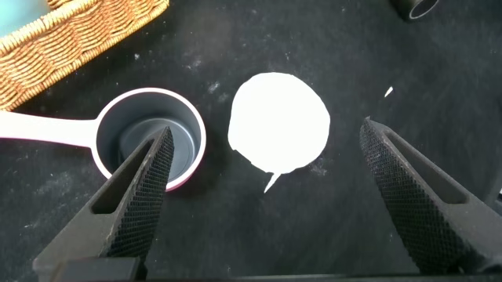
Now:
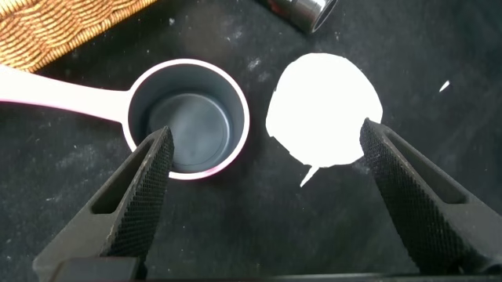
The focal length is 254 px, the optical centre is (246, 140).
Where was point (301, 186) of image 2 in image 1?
[265, 192]
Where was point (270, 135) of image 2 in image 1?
[233, 148]
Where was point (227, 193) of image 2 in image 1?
[196, 204]
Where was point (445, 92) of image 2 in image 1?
[389, 97]
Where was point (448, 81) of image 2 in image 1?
[391, 87]
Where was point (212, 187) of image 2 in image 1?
[181, 200]
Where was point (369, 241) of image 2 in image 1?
[333, 237]
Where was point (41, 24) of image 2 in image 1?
[16, 69]
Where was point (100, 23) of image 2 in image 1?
[71, 64]
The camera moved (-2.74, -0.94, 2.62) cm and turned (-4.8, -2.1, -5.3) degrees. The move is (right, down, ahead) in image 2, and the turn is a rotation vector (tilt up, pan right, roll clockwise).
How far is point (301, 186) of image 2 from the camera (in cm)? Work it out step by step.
Match in image 1: (265, 192)
Lens distortion: small
Without the rotation = (265, 192) rotated by (4.8, 2.1, 5.3) degrees = (270, 172)
Parallax in x = 270 - 301 = -31 px
Pixels from centre = 270 - 246 = 24 px
Depth = (focal length · move right - pixels from centre · move ahead) / parallax = (254 · (-2.74) - 24 · 2.62) / (-31) = (-695.96 - 62.88) / (-31) = -758.84 / (-31) = 24.5 cm
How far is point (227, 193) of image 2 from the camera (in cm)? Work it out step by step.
Match in image 1: (196, 204)
Lens distortion: small
Without the rotation = (196, 204) rotated by (4.8, 2.1, 5.3) degrees = (202, 177)
Parallax in x = 202 - 227 = -25 px
Pixels from centre = 202 - 246 = -44 px
Depth = (focal length · move right - pixels from centre · move ahead) / parallax = (254 · (-2.74) - (-44) · 2.62) / (-25) = (-695.96 - (-115.28)) / (-25) = -580.68 / (-25) = 23.2 cm
